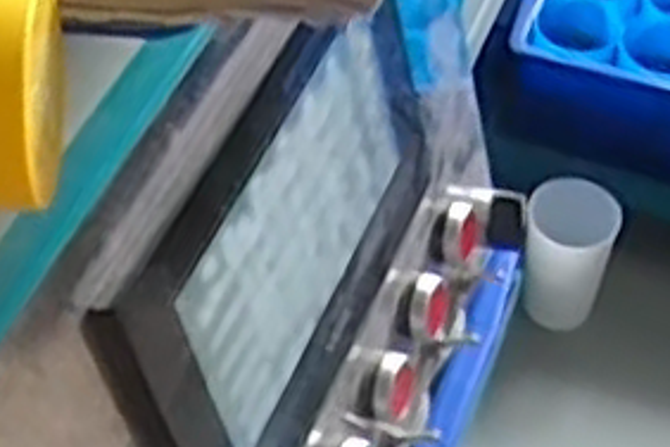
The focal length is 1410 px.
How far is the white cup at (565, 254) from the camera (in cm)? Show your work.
Opposite edges: (586, 179), (535, 324)
Real size ≈ 10.8 cm
Apparent size = √((586 - 535)² + (324 - 179)²) = 154 px
Distance from the camera = focal length · real size / apparent size = 1410 · 10.8 / 154 = 98.9 cm
